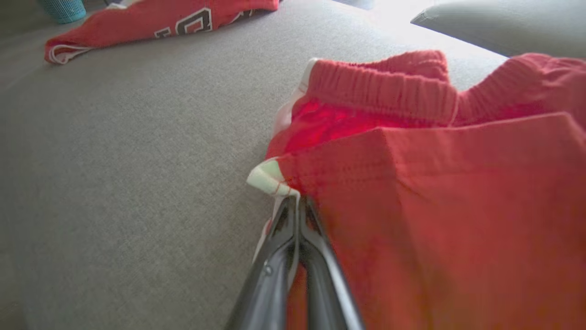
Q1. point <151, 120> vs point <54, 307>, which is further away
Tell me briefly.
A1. Probably point <151, 120>.

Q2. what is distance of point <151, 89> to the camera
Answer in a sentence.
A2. The depth is 192 millimeters.

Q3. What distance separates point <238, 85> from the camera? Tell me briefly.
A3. Looks like 192 millimeters.

